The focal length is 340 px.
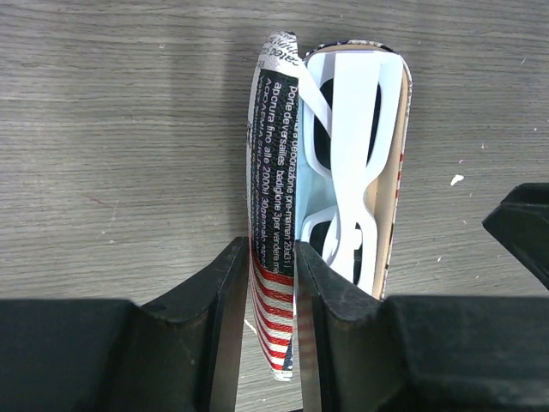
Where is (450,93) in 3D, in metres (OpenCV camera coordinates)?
(0.108, -0.069, 0.204)

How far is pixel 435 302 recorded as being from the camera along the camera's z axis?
3.5 centimetres

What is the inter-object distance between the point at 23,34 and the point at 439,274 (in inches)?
11.36

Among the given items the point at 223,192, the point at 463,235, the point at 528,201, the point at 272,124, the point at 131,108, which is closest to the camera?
the point at 272,124

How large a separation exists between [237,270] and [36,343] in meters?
0.08

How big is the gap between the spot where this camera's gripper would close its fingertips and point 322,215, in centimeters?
4.7

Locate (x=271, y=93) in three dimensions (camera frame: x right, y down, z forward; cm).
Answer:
(-0.1, -3.7, 10.9)

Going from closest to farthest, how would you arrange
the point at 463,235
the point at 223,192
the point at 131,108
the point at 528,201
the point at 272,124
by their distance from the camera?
the point at 272,124
the point at 528,201
the point at 131,108
the point at 223,192
the point at 463,235

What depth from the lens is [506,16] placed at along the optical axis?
19.6cm

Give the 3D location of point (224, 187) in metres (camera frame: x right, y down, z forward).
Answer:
(-0.028, -0.011, 0.185)

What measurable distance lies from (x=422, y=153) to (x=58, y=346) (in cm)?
22.1

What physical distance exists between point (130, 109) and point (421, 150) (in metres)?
0.17

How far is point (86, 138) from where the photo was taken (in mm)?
157

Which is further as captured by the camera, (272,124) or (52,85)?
(52,85)

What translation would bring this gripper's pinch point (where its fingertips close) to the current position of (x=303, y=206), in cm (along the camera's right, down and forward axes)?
(1.8, -1.7, 3.1)

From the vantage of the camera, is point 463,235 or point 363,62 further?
point 463,235

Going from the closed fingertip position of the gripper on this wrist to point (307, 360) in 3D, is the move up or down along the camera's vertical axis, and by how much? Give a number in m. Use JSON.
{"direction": "down", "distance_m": 0.024}

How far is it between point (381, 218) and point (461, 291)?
143 millimetres

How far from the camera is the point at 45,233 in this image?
6.56 inches

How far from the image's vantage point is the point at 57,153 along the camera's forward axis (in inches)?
6.13

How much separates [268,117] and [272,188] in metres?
0.03

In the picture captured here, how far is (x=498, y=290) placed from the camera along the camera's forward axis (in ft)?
0.94

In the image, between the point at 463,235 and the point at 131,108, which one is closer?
the point at 131,108

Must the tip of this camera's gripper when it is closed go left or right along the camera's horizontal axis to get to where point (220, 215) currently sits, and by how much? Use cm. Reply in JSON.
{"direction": "left", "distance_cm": 2.9}

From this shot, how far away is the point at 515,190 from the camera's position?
5.62 inches

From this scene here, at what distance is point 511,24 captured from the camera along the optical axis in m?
0.20

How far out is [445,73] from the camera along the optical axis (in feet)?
0.65
